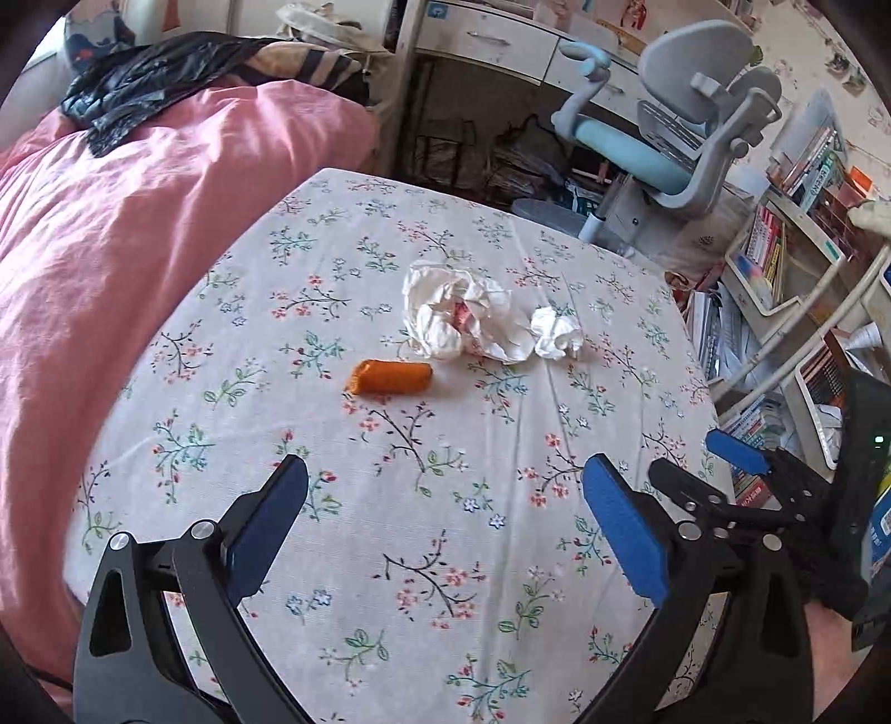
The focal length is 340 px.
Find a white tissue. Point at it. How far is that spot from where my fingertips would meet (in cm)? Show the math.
Where the fingertips would meet: pixel (442, 451), depth ≈ 13.1 cm
White tissue: pixel (558, 335), depth ≈ 25.1 cm
Forward = object depth - fingertip depth = 25.1 - 13.1 = 12.0 cm
Right of the fingertips ≈ 8.8 cm
Down from the fingertips ≈ -5.5 cm
Straight-line distance = √(forward² + right² + down²) = √(12.0² + 8.8² + (-5.5)²) = 15.9 cm
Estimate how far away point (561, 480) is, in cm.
20.4
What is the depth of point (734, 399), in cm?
66.8
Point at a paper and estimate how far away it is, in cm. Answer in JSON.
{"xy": [456, 310], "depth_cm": 24.0}
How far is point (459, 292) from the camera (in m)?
0.236
